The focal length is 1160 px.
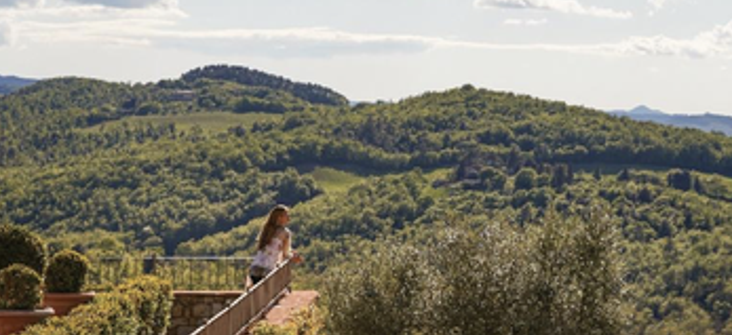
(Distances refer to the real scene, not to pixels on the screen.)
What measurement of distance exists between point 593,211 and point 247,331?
15116mm

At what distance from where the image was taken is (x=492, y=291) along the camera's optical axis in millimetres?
28923

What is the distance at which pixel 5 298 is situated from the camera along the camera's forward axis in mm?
14484

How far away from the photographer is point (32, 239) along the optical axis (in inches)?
649

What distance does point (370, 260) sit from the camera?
32784 millimetres

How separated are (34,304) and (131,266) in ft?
31.5

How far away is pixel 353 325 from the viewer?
30.2 meters

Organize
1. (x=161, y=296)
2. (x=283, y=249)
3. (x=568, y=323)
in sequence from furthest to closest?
1. (x=568, y=323)
2. (x=283, y=249)
3. (x=161, y=296)

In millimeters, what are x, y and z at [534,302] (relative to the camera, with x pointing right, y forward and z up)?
(4130, 28219, -3309)

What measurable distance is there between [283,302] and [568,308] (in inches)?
387

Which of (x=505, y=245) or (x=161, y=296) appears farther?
(x=505, y=245)

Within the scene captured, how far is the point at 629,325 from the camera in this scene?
29.9 meters

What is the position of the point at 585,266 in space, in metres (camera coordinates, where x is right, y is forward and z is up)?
(5.58, 29.27, -2.53)

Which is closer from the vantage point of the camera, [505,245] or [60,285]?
[60,285]

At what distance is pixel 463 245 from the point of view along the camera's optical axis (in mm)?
30673

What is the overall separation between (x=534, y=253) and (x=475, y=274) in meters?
1.81

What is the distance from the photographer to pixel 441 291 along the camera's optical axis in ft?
97.5

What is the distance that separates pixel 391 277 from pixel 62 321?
62.3 ft

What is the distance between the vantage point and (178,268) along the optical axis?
88.6 feet

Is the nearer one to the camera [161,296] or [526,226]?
[161,296]

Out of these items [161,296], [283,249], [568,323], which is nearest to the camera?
[161,296]

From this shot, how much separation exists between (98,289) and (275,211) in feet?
14.1

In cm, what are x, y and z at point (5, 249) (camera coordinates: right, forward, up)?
(-493, 1630, -113)
